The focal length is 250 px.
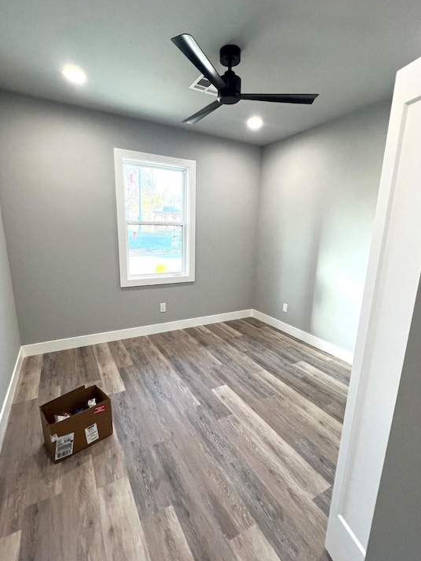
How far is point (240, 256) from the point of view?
153 inches

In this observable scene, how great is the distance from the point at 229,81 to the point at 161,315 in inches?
104

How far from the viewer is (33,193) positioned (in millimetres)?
2595

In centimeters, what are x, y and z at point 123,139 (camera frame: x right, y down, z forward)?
(-98, -157, 290)

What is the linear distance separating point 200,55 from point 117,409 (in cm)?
240

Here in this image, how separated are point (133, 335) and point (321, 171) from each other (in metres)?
3.06

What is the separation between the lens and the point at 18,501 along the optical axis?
126 centimetres

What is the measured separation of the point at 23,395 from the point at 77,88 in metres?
2.70

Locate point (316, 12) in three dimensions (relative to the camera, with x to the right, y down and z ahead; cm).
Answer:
(59, -150, 145)

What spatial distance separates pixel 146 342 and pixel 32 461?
170cm

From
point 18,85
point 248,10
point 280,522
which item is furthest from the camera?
point 18,85

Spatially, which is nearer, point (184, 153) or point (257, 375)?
point (257, 375)

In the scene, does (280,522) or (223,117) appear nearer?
(280,522)

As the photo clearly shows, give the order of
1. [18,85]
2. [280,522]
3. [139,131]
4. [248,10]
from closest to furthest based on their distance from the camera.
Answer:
[280,522] < [248,10] < [18,85] < [139,131]

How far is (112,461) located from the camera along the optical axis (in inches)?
58.5

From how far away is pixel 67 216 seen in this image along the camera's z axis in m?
2.76

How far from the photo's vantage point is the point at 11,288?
2537 millimetres

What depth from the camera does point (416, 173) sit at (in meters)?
0.72

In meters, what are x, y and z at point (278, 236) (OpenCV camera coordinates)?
(0.98, -0.62, 3.62)

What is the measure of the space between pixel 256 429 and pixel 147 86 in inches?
114

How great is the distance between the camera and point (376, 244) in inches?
32.6

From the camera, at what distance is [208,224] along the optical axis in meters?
3.54

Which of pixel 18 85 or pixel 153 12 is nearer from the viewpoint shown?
pixel 153 12
